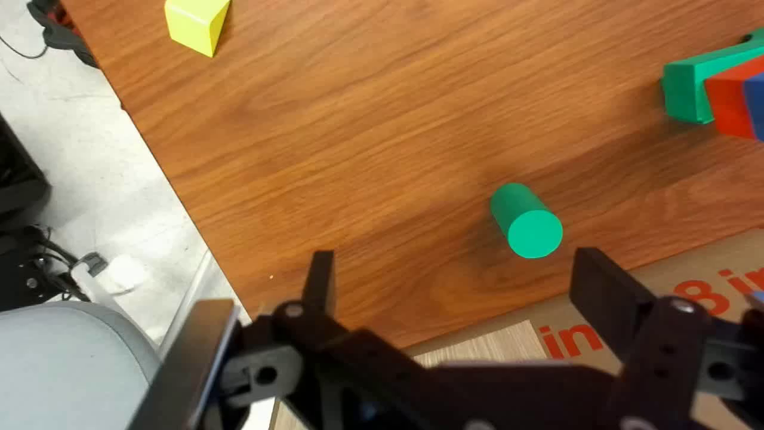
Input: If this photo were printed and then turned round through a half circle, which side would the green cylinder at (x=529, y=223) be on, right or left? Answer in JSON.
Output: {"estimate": "left"}
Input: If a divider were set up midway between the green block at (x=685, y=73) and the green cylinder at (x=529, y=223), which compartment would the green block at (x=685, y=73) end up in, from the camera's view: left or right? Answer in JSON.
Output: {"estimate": "right"}
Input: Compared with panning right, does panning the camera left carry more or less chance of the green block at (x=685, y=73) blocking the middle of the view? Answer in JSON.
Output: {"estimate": "less"}
